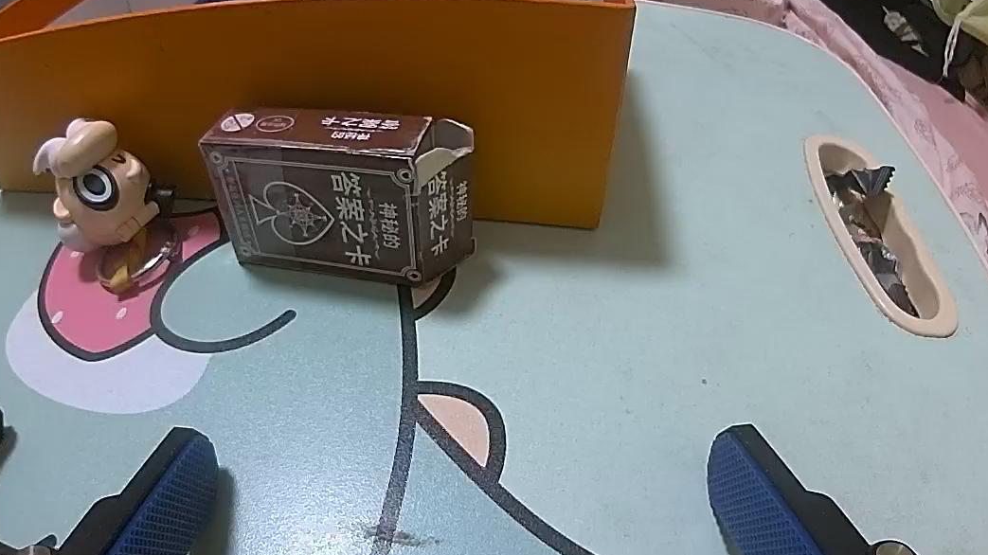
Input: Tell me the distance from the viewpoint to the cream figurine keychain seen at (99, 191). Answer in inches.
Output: It's roughly 6.5 inches from the lens.
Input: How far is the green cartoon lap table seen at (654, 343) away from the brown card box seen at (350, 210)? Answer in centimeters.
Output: Best guess: 9.0 centimeters.
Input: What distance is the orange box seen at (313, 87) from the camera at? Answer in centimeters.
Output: Approximately 16.1 centimeters.
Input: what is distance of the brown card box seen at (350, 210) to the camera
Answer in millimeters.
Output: Somewhere near 154 millimeters.
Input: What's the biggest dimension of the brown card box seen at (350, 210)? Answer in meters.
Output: Somewhere around 0.077 meters.
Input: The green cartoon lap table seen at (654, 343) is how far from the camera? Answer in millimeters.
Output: It's roughly 153 millimeters from the lens.
